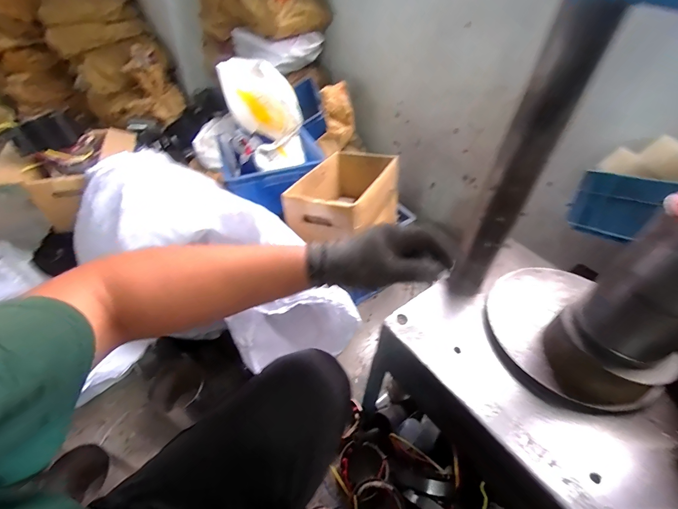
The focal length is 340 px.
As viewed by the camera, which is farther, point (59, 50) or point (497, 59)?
point (59, 50)

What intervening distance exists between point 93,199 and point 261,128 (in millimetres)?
489

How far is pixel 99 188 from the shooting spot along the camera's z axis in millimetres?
859

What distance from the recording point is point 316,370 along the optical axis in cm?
48.6

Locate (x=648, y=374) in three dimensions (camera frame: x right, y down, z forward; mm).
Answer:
(409, 158, 445)

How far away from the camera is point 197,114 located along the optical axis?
5.510 feet

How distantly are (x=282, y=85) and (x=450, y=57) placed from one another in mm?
576

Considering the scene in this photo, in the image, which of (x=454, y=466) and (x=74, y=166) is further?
(x=74, y=166)

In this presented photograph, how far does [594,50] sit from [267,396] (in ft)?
1.863

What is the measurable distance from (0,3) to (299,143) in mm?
1800

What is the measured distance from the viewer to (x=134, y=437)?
845mm

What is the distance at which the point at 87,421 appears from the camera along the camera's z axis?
0.853m

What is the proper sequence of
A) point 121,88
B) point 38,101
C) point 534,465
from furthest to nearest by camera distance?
point 38,101, point 121,88, point 534,465

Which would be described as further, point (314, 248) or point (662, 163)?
point (662, 163)

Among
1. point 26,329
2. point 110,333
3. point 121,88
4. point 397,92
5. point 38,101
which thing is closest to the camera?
point 26,329

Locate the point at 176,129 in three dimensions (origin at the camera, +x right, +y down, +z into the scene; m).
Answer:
(-0.807, -0.621, 1.672)

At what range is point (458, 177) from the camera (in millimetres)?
1235

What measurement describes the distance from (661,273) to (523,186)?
18.4 cm

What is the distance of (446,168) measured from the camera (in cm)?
125.3

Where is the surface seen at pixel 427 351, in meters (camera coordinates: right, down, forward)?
(0.147, 0.159, 0.555)

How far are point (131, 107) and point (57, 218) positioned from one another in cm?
62.0

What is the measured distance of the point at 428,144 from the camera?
1.265 m

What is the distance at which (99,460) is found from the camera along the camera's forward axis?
2.370ft
